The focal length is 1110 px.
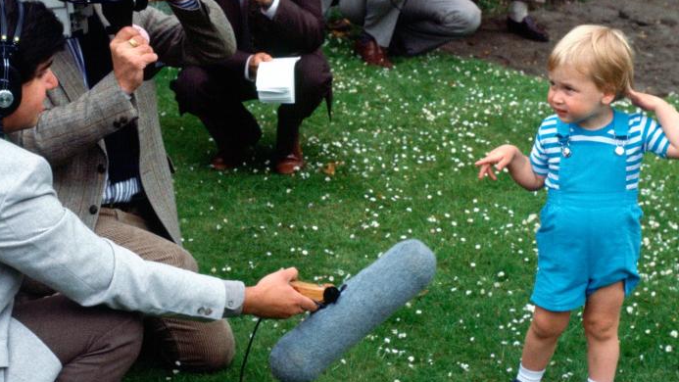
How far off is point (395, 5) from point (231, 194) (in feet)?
9.16

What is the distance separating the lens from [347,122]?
7206 millimetres

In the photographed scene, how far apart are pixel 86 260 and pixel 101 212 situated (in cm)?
102

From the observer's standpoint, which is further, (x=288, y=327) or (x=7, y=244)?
(x=288, y=327)

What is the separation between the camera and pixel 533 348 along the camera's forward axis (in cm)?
407

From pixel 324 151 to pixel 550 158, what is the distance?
119 inches

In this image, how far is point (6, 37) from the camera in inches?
119

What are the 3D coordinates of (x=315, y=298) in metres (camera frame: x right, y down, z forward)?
(-0.08, 0.33, 3.46)

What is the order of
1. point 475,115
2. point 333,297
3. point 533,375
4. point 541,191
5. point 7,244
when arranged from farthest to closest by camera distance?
1. point 475,115
2. point 541,191
3. point 533,375
4. point 333,297
5. point 7,244

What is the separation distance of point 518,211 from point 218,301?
111 inches

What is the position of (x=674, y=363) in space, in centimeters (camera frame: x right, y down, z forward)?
(132, 68, 442)

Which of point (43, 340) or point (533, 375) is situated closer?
point (43, 340)

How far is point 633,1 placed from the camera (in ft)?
33.6

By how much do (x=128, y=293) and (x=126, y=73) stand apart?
88 cm

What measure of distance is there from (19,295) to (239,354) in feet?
3.36

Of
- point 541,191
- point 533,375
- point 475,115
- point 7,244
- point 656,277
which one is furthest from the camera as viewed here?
point 475,115

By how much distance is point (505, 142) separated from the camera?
6.89 metres

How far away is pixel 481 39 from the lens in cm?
934

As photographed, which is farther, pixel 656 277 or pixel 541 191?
pixel 541 191

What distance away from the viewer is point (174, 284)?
130 inches

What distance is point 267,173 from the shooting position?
6.41 meters

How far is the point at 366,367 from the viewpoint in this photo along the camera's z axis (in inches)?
172

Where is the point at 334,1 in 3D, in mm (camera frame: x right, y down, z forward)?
(-38, -1459, 8546)
